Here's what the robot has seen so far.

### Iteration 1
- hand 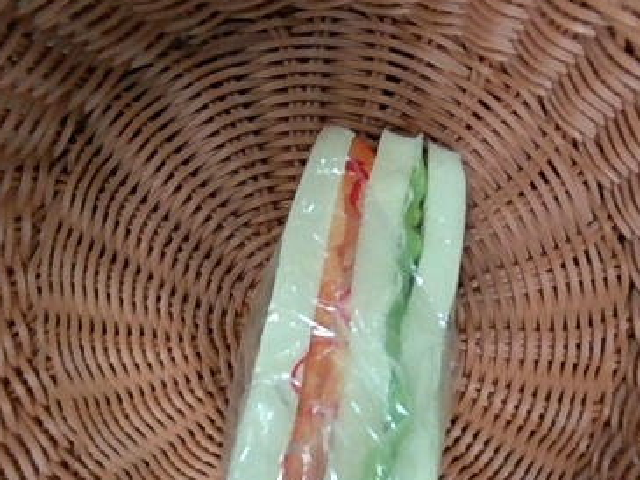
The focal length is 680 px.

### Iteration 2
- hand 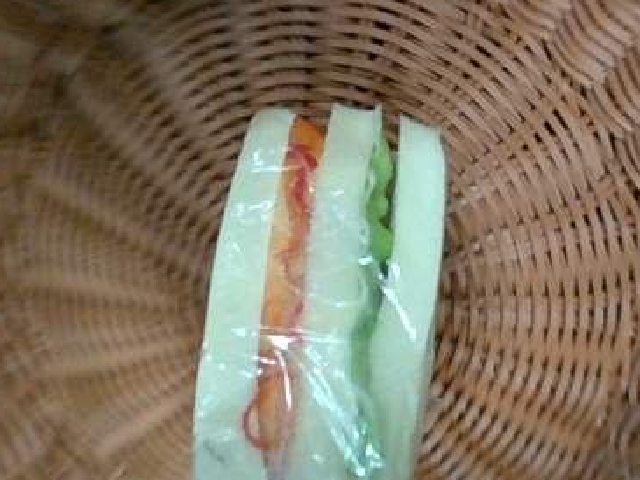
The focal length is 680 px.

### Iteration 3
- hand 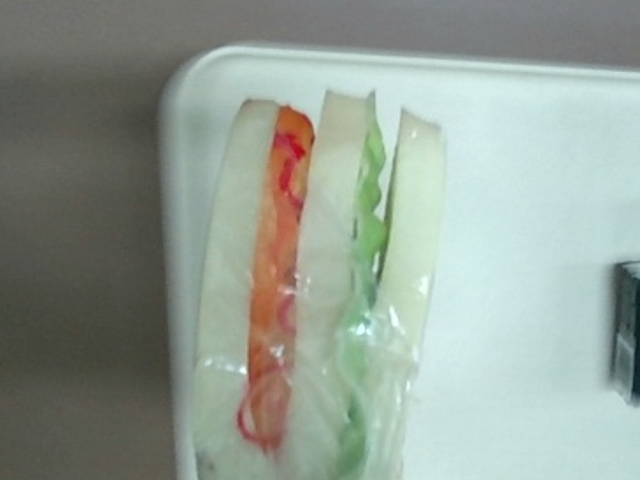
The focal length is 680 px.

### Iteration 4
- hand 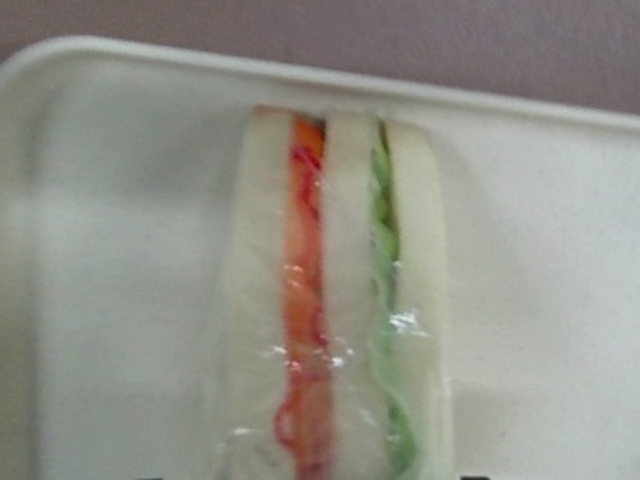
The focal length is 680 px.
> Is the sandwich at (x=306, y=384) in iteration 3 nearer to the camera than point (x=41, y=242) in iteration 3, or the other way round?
the sandwich at (x=306, y=384) in iteration 3
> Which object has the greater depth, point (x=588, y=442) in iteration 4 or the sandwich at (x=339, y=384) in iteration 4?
point (x=588, y=442) in iteration 4
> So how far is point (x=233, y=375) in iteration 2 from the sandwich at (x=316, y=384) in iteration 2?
16 millimeters
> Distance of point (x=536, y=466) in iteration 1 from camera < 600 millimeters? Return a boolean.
true
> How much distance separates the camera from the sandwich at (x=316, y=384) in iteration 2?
132 millimeters
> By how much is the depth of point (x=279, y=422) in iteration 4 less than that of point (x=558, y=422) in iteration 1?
99 millimeters
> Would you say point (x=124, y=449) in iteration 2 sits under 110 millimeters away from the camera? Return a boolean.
false
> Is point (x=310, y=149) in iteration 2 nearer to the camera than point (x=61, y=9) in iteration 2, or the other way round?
point (x=310, y=149) in iteration 2
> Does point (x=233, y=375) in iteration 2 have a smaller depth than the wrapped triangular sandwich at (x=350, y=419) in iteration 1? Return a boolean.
true
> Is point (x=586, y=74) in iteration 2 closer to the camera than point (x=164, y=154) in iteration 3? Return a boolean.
true
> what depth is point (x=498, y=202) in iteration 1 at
230 millimeters
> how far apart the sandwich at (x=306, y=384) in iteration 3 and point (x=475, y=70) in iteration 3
227 millimeters
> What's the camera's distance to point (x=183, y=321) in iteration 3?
354 millimeters
